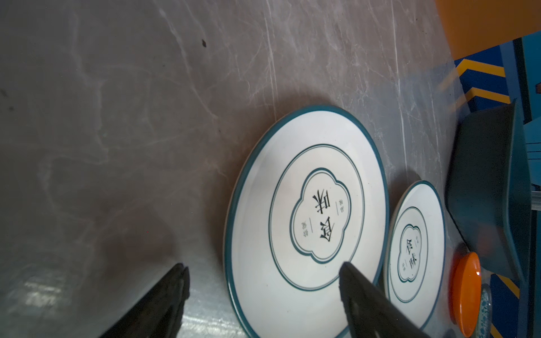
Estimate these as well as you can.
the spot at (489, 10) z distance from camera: 13.4 inches
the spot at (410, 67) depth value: 10.8 inches
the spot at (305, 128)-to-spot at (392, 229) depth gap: 2.5 inches
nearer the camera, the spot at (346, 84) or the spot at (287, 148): the spot at (287, 148)
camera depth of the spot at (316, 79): 6.7 inches
